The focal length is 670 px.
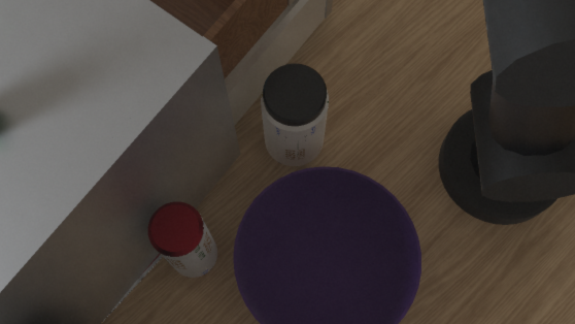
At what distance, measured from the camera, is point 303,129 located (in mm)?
669

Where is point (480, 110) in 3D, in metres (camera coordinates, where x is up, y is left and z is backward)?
(0.051, -0.192, -0.672)

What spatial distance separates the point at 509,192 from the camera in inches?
26.50

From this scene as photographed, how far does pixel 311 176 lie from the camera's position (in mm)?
717

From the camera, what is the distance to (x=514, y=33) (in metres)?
0.401

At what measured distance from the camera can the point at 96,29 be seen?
53.8 cm

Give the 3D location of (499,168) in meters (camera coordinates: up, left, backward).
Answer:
(-0.006, -0.199, -0.638)

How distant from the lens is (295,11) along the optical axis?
72.7 centimetres

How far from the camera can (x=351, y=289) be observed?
0.734m

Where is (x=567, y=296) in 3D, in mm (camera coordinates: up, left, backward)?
(-145, -301, -736)

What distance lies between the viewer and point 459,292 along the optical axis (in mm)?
737

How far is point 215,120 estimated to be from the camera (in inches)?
25.13
